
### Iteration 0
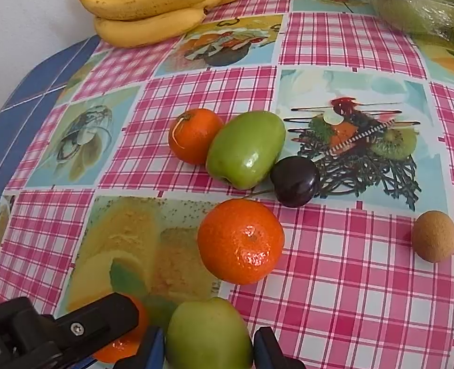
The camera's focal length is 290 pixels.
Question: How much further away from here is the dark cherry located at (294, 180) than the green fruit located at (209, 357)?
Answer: 2.1 in

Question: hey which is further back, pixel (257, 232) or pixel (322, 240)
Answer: Pixel (322, 240)

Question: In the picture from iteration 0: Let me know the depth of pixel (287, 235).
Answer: 6.0 in


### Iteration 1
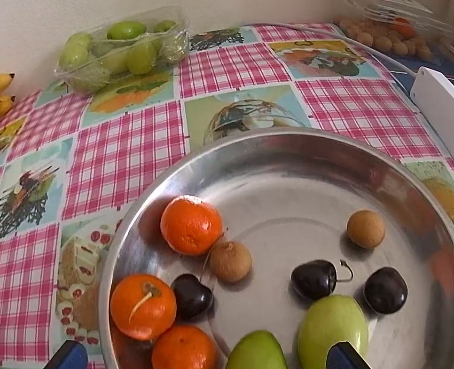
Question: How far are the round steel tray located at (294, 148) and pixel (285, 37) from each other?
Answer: 10.8 in

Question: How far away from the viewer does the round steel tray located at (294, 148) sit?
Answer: 8.5 in

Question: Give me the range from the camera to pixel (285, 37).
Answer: 15.6 in

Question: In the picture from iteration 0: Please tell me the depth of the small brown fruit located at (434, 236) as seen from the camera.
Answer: 4.3 in

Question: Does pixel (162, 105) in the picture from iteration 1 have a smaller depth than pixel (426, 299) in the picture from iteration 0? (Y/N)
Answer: N

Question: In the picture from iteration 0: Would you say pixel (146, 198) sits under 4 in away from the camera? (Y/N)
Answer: N

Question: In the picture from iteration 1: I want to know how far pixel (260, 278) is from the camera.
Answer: 7.1 in

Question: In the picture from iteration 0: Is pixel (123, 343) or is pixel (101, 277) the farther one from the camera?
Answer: Pixel (101, 277)

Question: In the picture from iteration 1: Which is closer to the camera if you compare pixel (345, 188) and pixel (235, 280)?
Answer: Pixel (235, 280)

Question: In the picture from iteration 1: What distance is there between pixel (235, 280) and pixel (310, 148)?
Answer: 4.5 in

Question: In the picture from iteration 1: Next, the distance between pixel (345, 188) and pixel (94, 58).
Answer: 13.8 in

